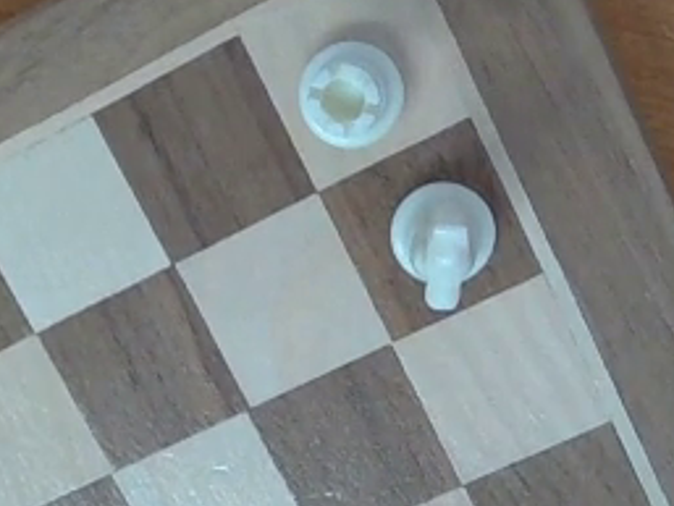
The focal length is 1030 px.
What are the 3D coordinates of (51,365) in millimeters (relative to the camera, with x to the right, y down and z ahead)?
(-54, 21, 193)

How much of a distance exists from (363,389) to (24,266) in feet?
0.219

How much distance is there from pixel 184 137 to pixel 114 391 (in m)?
0.050

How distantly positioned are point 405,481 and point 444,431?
0.49 inches

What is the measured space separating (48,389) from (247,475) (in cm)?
4.1

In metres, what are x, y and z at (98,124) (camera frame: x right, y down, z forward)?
(-0.043, -0.023, 0.184)

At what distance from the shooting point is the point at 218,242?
0.612 feet

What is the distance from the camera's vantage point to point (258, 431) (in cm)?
19.3

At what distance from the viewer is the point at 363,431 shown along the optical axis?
0.627ft

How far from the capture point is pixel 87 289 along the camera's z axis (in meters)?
0.190

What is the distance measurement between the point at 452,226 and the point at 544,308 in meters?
0.025

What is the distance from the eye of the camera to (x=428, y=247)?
0.176 meters

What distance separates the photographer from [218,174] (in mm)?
184

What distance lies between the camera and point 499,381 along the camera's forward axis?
0.188m

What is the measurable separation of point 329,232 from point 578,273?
4.5 centimetres

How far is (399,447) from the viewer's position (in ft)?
0.628

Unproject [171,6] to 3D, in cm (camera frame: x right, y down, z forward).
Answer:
(-2.9, -4.3, 18.0)

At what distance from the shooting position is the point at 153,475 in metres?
0.195
